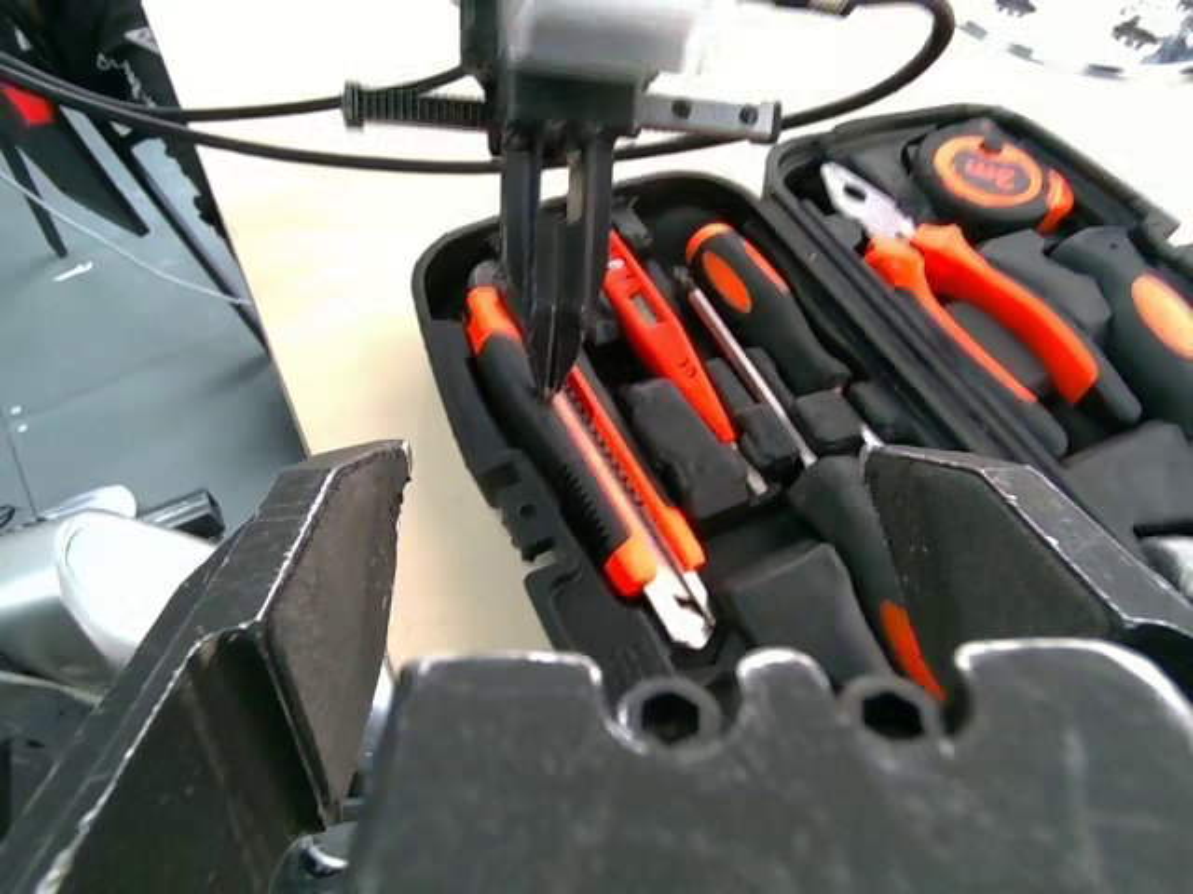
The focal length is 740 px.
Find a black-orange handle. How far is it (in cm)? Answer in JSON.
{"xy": [746, 319], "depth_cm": 26.1}
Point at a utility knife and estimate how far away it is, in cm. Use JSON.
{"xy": [586, 466], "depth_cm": 21.9}
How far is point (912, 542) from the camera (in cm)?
9.1
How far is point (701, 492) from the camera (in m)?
0.220
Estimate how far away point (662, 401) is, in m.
0.237
